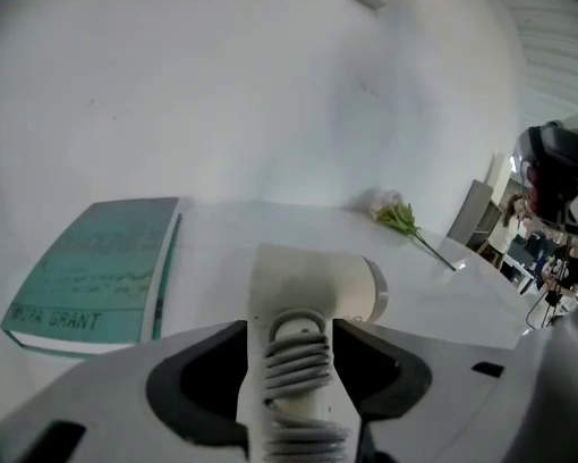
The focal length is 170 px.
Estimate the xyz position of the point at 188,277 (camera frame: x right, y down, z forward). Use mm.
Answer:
(-115, 52, 176)

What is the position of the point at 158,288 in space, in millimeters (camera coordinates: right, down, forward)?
(-135, 58, 145)

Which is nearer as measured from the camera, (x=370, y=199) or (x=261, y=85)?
(x=261, y=85)

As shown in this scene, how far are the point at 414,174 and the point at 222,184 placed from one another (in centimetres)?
61.9

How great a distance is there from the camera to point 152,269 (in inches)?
5.23

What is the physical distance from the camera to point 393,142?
42.6 cm

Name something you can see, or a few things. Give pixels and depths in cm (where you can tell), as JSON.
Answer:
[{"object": "flower", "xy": [398, 219], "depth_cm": 42.5}, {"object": "hair dryer", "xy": [309, 284]}]

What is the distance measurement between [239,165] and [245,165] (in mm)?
12

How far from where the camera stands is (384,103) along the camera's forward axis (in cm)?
35.7

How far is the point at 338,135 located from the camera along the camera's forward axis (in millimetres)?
376

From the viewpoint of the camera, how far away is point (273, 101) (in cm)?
30.0

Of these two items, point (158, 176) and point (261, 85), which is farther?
point (158, 176)

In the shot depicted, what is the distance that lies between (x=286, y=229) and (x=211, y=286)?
17.6 cm

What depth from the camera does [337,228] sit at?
14.44 inches

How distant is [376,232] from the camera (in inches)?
15.62

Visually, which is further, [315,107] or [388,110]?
[388,110]

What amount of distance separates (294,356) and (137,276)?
147 mm

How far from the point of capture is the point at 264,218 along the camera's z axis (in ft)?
1.12
